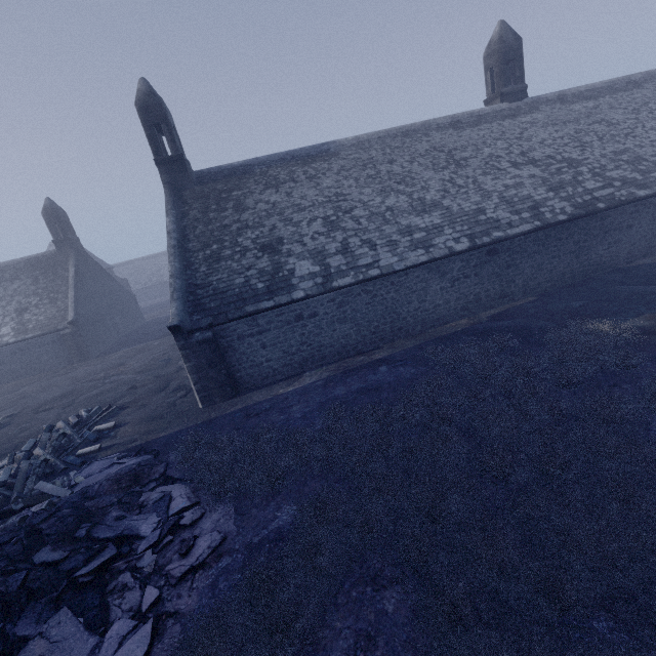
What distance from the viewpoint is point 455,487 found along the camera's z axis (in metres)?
5.56

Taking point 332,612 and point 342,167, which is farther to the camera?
point 342,167

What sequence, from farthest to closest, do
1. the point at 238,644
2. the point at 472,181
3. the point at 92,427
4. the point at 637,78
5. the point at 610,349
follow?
the point at 637,78 > the point at 472,181 > the point at 92,427 > the point at 610,349 > the point at 238,644

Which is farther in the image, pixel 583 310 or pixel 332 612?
pixel 583 310

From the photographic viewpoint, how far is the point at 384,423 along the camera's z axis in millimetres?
7945

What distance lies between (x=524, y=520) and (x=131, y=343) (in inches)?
1179

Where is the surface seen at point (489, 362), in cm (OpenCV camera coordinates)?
(455, 97, 924)

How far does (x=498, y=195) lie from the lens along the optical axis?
1459cm

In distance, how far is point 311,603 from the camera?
4.45 m

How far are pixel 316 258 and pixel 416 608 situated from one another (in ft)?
35.6

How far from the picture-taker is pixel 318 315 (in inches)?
491

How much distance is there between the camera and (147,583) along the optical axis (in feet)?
18.6

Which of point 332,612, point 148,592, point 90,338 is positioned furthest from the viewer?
point 90,338

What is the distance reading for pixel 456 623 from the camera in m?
4.09

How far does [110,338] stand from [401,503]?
3202 centimetres

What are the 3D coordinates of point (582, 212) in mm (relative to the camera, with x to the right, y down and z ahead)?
(10751, -4867, 13844)

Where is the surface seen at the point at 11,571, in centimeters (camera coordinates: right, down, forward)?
(-570, 439, 591)

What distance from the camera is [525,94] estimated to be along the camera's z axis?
18906mm

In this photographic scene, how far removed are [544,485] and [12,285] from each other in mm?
37169

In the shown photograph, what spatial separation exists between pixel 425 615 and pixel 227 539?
3.77m

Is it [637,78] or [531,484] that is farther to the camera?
[637,78]

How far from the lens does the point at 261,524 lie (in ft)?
20.8

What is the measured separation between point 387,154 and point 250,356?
1227 cm
